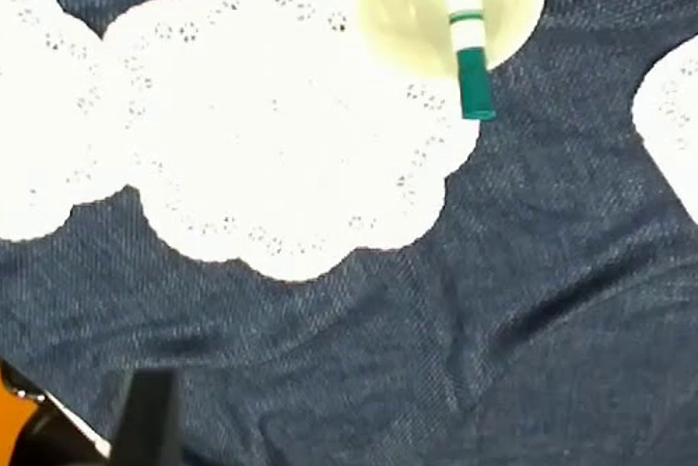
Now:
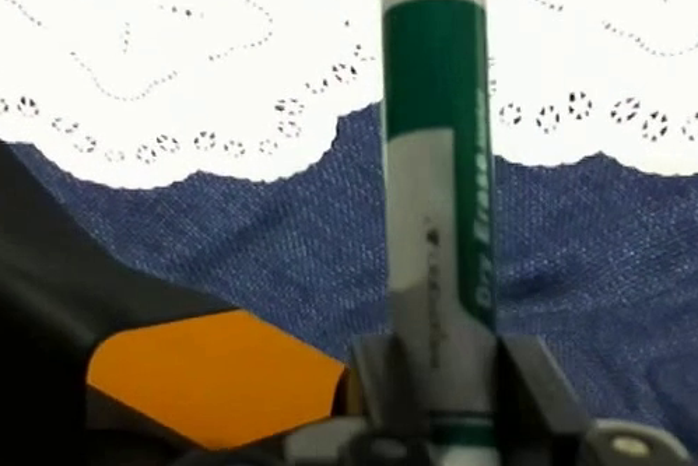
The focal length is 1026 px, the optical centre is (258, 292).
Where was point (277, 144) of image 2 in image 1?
[26, 216]
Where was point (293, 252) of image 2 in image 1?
[20, 295]
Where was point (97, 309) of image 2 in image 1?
out of view
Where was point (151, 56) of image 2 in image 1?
out of view
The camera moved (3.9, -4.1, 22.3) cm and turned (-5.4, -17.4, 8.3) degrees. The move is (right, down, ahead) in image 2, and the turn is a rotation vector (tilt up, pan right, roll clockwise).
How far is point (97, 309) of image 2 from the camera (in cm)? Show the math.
In image 1: out of view, so can't triangulate
Estimated depth ≈ 115.0 cm
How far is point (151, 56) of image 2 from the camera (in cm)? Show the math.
In image 1: out of view, so can't triangulate
Estimated depth ≈ 47.3 cm
